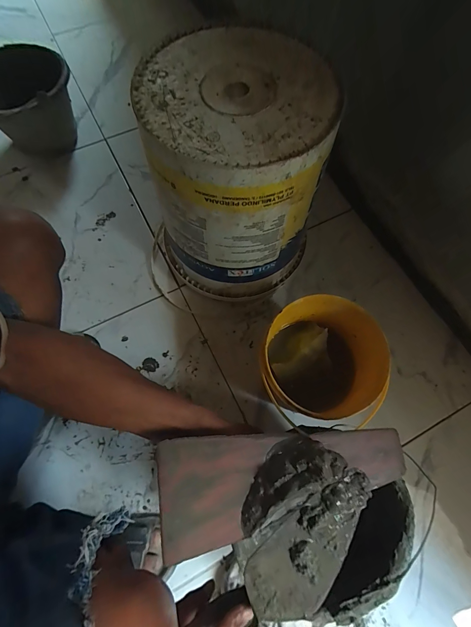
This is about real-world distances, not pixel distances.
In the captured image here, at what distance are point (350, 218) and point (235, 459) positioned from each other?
0.657m

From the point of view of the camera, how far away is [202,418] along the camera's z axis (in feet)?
1.138

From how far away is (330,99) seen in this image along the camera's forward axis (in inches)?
14.72

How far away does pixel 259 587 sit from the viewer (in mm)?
291

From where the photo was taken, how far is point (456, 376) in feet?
2.105

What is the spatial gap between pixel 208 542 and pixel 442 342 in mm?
637

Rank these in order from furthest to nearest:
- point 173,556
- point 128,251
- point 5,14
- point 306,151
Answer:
point 5,14 → point 128,251 → point 306,151 → point 173,556

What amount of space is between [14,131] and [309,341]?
805mm

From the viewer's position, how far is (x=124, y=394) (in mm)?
318

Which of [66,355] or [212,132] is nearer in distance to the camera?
[66,355]

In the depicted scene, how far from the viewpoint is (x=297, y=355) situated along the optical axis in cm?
53.9

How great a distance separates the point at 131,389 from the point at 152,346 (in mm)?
332

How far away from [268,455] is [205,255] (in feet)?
1.079

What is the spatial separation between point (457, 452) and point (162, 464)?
1.908 feet

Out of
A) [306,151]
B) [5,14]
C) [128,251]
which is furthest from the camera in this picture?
[5,14]

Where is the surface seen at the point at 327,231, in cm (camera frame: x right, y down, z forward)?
(22.6, -20.3, 75.2)

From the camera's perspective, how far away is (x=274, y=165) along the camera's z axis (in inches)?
13.55

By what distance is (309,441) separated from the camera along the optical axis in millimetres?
336

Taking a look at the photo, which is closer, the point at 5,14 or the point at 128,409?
the point at 128,409

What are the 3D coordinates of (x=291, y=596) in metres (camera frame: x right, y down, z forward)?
(0.055, 0.275, 0.296)

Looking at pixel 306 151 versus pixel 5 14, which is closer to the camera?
pixel 306 151

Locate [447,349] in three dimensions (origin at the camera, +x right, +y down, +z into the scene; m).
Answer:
(0.464, 0.079, 0.669)

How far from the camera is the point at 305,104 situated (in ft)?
1.206
